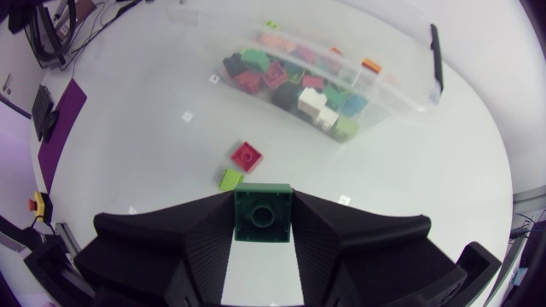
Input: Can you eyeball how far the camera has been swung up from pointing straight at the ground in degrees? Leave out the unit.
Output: 14
